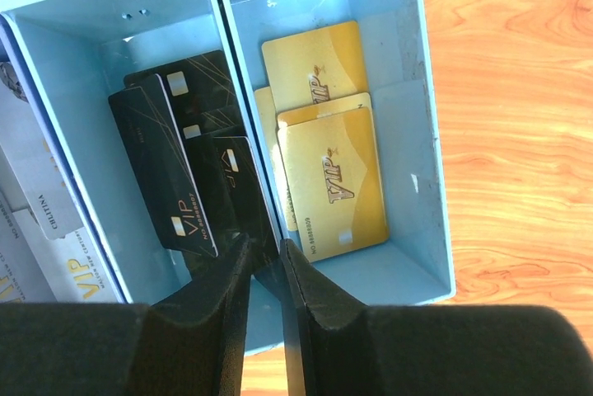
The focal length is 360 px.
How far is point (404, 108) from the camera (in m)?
0.164
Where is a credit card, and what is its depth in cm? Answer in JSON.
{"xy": [326, 144], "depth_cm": 20.3}
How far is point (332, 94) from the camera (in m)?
0.198
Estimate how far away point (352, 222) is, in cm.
21.8
